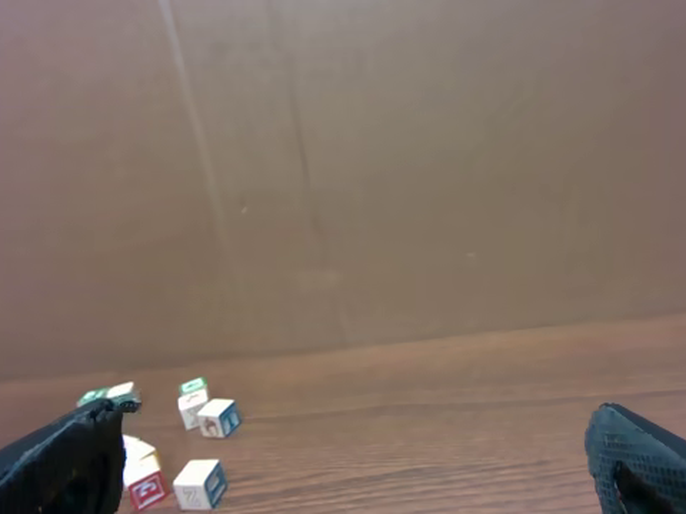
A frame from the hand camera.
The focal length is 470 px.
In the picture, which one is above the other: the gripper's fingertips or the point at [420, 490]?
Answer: the gripper's fingertips
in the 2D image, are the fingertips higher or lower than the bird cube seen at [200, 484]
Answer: higher
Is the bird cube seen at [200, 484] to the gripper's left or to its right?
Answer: left
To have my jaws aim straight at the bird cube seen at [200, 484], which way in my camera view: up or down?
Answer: down
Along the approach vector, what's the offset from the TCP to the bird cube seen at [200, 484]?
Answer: 8.2 in
